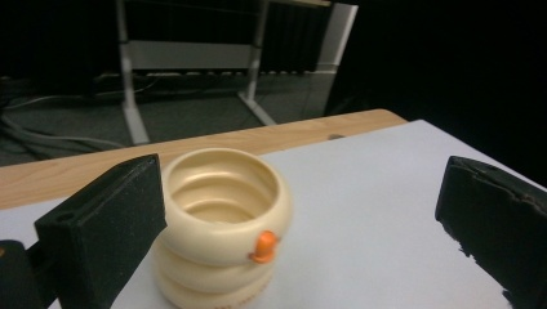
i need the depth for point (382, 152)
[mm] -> It's roughly 484 millimetres from the lens.
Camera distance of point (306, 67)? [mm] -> Roughly 2643 millimetres.
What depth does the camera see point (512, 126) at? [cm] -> About 93.9 centimetres from the camera.
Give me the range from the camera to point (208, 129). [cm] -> 158.0 centimetres from the camera.
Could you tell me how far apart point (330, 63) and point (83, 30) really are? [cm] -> 215.9 centimetres or so.
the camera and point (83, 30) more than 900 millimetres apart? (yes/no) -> Yes
